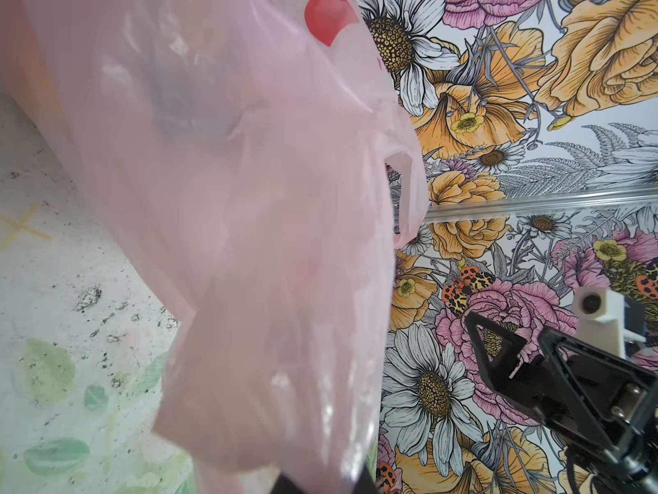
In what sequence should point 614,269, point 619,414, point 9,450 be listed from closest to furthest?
point 9,450 < point 619,414 < point 614,269

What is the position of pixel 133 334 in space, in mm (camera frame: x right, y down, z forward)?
(-161, 67, 229)

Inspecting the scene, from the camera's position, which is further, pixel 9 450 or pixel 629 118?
pixel 629 118

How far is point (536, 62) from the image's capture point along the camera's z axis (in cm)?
49.1

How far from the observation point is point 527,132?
0.626 meters

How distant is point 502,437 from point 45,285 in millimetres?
892

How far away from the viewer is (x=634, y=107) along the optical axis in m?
0.542

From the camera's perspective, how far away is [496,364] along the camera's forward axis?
1.048 feet

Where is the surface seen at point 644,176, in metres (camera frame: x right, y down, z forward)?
(0.779, -0.163, 0.692)

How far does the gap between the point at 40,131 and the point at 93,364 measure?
15.5 centimetres

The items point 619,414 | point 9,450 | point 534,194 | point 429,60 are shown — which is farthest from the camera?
point 534,194

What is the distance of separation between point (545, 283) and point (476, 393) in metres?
0.334

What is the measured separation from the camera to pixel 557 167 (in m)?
0.708

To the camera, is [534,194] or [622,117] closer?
[622,117]

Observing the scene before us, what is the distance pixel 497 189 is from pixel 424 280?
333 mm

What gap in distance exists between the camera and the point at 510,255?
823mm

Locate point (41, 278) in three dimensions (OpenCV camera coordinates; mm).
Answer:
(-190, 20, 181)

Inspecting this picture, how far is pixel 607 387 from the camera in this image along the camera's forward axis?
0.220 meters

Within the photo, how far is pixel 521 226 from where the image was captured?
0.837 metres

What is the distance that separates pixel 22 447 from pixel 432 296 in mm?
875

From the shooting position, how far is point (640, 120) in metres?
0.565

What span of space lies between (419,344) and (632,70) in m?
0.717
